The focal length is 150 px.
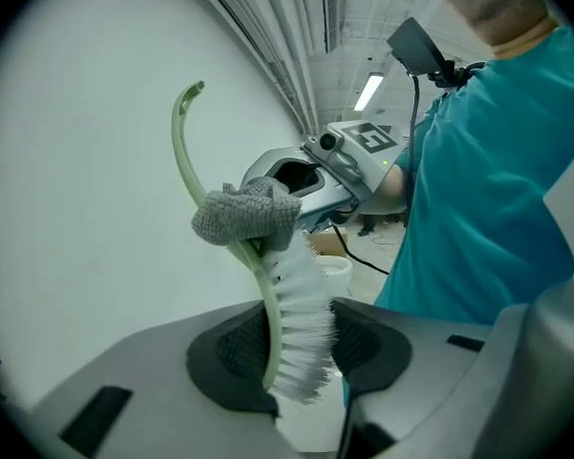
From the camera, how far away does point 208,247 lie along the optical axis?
77.0cm

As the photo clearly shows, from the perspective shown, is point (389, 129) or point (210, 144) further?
point (389, 129)

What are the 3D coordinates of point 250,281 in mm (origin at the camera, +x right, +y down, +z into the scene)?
(-302, 426, 1182)

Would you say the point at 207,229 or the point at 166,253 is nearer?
the point at 207,229

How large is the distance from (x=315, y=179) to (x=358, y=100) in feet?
9.575

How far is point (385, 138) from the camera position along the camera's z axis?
13.1cm

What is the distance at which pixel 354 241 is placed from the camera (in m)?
2.739

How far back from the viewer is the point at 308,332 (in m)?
0.082

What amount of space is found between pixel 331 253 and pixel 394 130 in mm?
4041

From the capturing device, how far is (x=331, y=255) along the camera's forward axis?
154.4 centimetres

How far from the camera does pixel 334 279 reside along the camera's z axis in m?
1.240

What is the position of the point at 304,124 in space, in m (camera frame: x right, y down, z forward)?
(0.391, -2.420, 3.016)

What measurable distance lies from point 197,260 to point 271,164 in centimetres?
74.6

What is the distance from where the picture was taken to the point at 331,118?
9.971 feet

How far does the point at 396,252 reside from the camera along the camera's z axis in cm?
211.3

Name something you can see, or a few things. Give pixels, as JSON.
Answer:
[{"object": "toilet brush", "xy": [302, 307]}]

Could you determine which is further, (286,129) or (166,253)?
(286,129)

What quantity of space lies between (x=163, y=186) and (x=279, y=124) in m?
1.987
